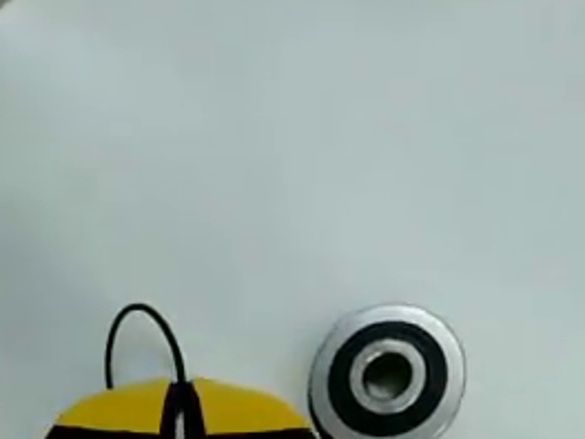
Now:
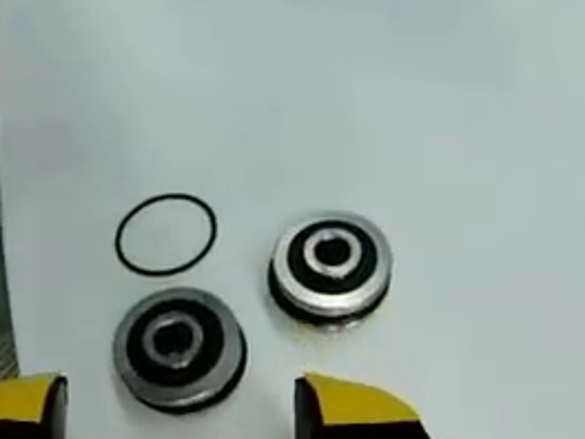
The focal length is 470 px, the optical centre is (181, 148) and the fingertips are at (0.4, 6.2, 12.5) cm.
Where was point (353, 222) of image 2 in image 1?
[400, 319]
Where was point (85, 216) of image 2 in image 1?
[63, 366]
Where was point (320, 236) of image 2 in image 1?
[366, 356]
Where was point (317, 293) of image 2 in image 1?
[384, 437]
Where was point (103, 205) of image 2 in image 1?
[77, 347]
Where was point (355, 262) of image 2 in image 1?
[421, 386]
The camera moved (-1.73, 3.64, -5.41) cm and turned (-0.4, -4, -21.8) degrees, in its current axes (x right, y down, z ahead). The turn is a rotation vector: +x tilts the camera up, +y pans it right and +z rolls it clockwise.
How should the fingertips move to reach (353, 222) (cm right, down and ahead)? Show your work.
In image 1: (400, 319)
Lens distortion: too large to triangulate
Depth by eye ≈ 16.1 cm
Right of the camera ≈ 6.2 cm
Down from the camera ≈ 2.7 cm
Offset = (right, down, depth) - fingertips = (6.2, 2.7, 16.1) - (0.4, 6.2, 12.5) = (5.8, -3.5, 3.6) cm
Between the fingers? no
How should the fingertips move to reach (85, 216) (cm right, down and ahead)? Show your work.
In image 1: (63, 366)
Lens distortion: too large to triangulate
Depth by eye ≈ 21.7 cm
Right of the camera ≈ -4.6 cm
Down from the camera ≈ 3.2 cm
Offset = (right, down, depth) - fingertips = (-4.6, 3.2, 21.7) - (0.4, 6.2, 12.5) = (-5.0, -3.0, 9.2) cm
Between the fingers? no
